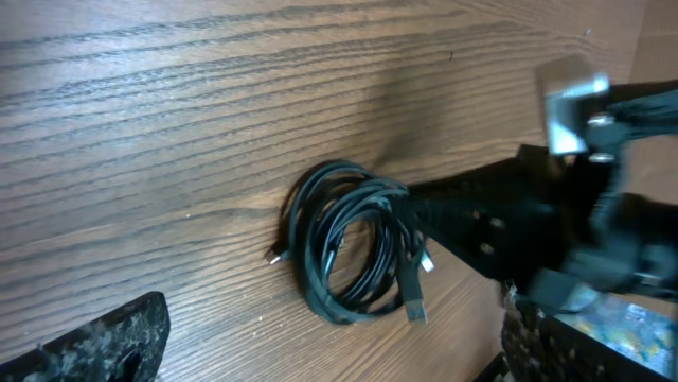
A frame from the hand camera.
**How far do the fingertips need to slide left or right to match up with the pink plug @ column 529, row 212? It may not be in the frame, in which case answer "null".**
null

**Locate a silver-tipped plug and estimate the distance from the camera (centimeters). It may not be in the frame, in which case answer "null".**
column 415, row 309, 27.3 centimeters

